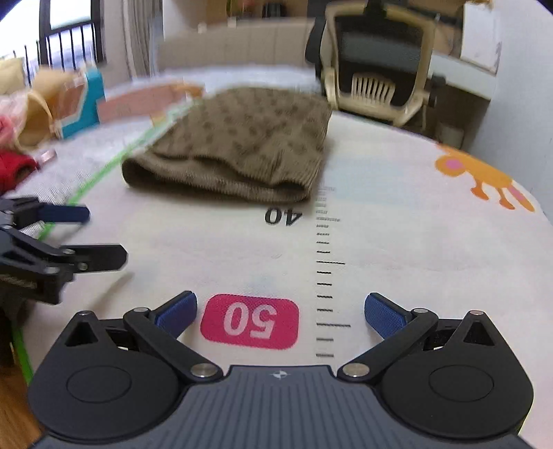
1. Pick the nearer of the ruler scale seen at (325, 276) and the point at (453, 132). Reply in plain English.
Weighing the ruler scale seen at (325, 276) against the point at (453, 132) for camera distance, the nearer is the ruler scale seen at (325, 276).
2. Compare the depth of the point at (132, 49) and the point at (489, 133); which is closer to the camera? Reply in plain English.
Of the point at (489, 133) and the point at (132, 49), the one nearer the lens is the point at (489, 133).
3. Hey, which is nearer the camera, the point at (113, 275) or the point at (335, 201)? Reply in plain English.
Looking at the point at (113, 275) and the point at (335, 201), what sits nearer the lens is the point at (113, 275).
4. Estimate the depth separation of the point at (421, 197) relative to the point at (383, 240). Reply in plain English.
From the viewpoint, the point at (421, 197) is farther than the point at (383, 240) by approximately 4.2 cm.
5. Estimate the distance that separates the ruler scale seen at (325, 276) and the point at (421, 197). Reply in plain English.
The distance separating the ruler scale seen at (325, 276) and the point at (421, 197) is roughly 12.8 cm.
